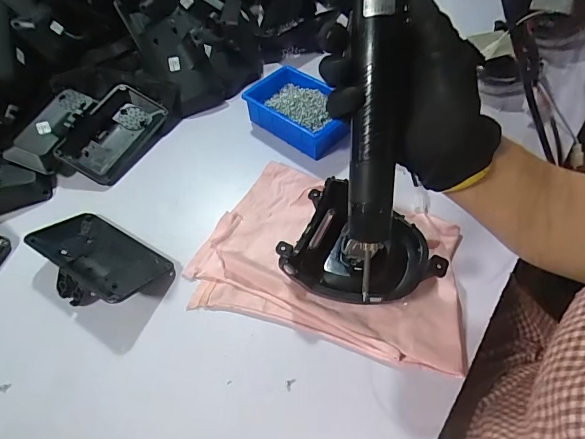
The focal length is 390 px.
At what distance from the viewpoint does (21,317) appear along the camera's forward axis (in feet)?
1.351

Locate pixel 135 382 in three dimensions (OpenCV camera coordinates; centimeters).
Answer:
(-15.5, 16.1, 37.2)

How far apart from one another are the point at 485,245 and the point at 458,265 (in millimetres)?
40

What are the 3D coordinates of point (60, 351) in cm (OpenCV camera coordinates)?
(-24.2, 13.8, 39.1)

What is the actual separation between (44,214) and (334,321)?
409 mm

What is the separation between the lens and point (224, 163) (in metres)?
0.601

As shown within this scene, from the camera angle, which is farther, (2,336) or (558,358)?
(2,336)

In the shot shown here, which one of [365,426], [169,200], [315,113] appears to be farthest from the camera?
[169,200]

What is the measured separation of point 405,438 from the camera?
33.5 cm

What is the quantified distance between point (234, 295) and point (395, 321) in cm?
16.9

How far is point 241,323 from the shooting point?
40.0cm

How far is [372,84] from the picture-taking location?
0.916 feet

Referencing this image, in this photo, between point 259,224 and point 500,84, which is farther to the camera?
point 500,84

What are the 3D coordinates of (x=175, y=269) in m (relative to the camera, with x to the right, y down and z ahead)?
(-0.135, 0.058, 0.439)

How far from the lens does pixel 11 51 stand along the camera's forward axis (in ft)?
1.857

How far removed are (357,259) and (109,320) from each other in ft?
0.888

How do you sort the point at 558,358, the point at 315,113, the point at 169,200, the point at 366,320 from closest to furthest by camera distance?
the point at 558,358, the point at 366,320, the point at 315,113, the point at 169,200

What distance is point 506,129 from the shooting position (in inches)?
22.71

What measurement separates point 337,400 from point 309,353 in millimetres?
50

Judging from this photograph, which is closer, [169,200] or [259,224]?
[259,224]

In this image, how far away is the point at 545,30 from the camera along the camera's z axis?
0.604 meters

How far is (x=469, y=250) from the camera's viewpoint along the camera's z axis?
1.446 feet

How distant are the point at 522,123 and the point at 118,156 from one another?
0.586 m
